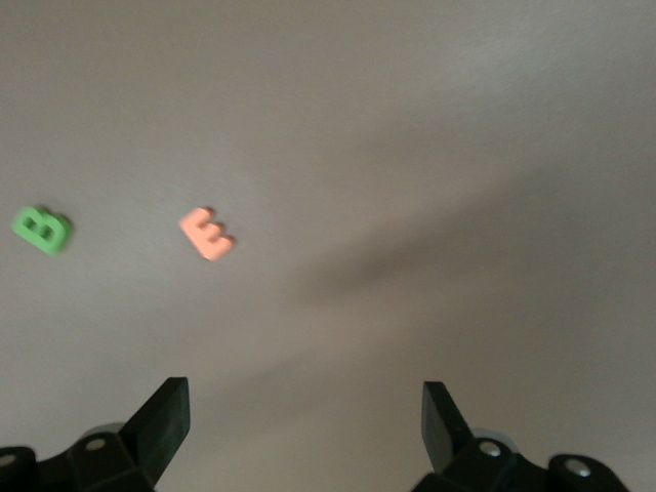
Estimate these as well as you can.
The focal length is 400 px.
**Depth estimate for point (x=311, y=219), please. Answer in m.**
0.267

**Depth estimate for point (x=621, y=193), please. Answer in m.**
0.260

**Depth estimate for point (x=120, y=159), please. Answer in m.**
0.263

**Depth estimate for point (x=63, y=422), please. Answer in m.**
0.298

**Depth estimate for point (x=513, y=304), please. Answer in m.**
0.275

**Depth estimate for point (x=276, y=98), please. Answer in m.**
0.254

